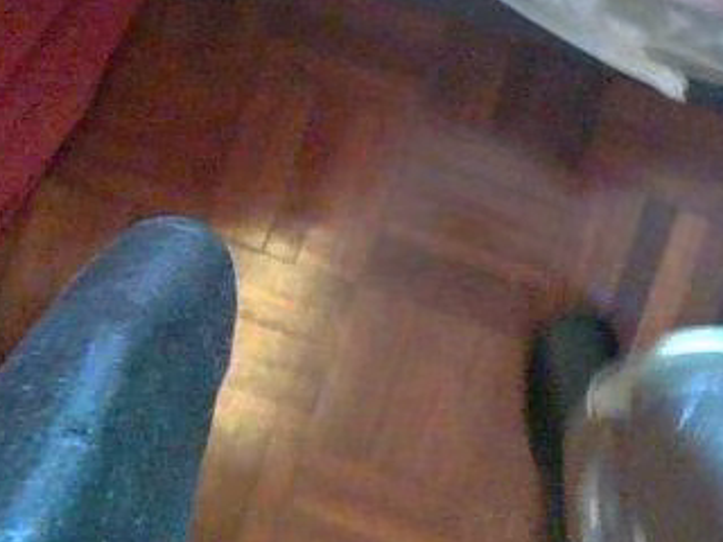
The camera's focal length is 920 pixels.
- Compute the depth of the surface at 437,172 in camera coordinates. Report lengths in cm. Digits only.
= 65.8
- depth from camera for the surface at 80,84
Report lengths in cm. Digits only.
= 64.7
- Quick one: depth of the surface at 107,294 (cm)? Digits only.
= 8.0
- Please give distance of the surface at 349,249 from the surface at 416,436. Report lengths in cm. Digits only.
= 14.7
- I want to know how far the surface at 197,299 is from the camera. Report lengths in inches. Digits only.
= 3.5
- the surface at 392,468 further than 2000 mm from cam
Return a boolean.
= false
